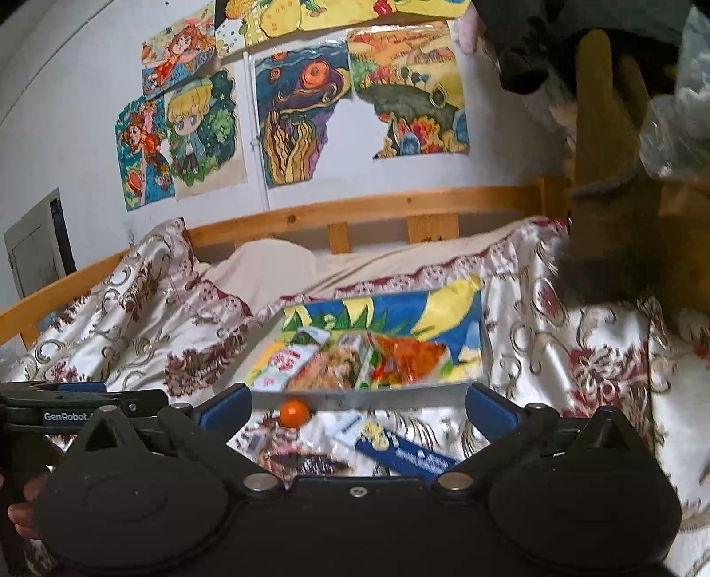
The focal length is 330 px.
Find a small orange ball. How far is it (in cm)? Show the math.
Location: (294, 413)
Endpoints: (279, 413), (310, 413)
Apparent span = 310 - 279 = 31 px
Real span: about 3.5 cm
Distance from the camera = focal length * real span / apparent span = 330 * 3.5 / 31 = 37.3 cm
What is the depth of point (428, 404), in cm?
33.2
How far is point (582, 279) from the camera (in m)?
0.343
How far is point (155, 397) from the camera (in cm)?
19.0
